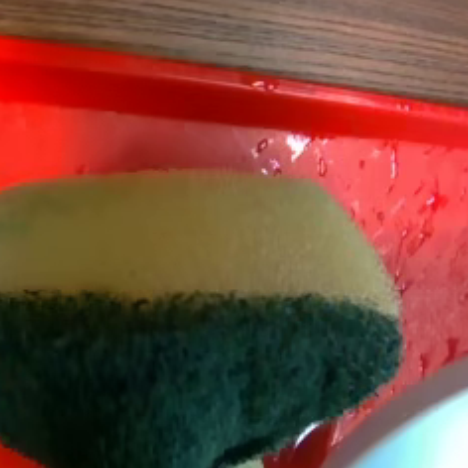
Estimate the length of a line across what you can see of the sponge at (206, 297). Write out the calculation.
Real size ≈ 4.9 cm
Opposite edges: (19, 449), (331, 198)
Size in the image = sqrt((331 - 19)^2 + (449 - 198)^2) = 400 px
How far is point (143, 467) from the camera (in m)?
0.071
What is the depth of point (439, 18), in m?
0.232
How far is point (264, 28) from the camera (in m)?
0.199
